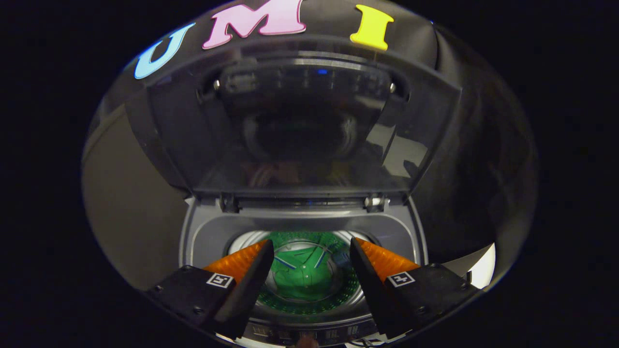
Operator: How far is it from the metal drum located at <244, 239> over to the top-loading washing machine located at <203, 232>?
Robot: ~0.088 m
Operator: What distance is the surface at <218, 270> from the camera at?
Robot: ~0.079 m
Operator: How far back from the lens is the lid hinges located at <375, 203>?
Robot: ~0.255 m
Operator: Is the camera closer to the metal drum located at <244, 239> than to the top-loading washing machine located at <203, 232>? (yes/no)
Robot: no
